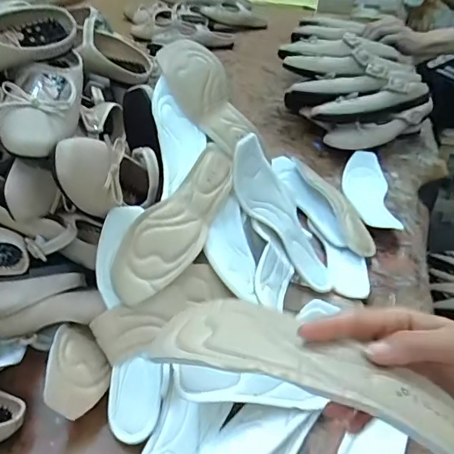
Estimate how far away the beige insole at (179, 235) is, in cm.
53.1
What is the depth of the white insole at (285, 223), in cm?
59.1
